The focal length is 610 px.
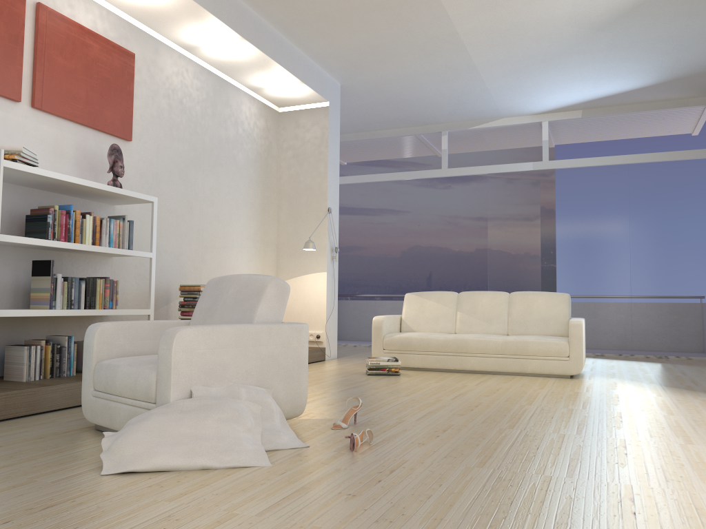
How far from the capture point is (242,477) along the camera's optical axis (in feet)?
7.88

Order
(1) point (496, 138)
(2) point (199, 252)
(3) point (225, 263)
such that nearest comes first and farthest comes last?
(2) point (199, 252)
(3) point (225, 263)
(1) point (496, 138)

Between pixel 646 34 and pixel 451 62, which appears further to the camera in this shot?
pixel 451 62

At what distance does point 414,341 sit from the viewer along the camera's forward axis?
21.2 ft

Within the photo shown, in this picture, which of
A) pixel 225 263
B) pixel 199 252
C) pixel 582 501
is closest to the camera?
pixel 582 501

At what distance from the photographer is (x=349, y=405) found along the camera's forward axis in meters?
4.17

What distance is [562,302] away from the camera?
6.54 meters

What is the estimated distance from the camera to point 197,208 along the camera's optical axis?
632 cm

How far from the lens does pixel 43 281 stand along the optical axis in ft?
13.8

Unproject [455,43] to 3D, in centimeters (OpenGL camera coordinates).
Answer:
(113, 244, -674)

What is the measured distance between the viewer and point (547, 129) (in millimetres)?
9147

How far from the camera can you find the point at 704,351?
820 cm

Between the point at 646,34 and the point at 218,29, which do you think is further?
the point at 646,34

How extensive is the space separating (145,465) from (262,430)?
61cm

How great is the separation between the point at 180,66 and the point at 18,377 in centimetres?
347

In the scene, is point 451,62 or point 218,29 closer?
point 218,29

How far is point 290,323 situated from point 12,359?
203 cm

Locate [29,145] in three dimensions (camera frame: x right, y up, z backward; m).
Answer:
(-2.37, 0.87, -4.48)

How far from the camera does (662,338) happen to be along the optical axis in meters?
8.40

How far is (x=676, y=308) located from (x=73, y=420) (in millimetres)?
7745

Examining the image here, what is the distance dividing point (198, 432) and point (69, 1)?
12.8ft

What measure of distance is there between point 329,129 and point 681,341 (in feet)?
18.2

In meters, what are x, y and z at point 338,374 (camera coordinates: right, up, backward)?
(-0.14, -1.08, -6.03)
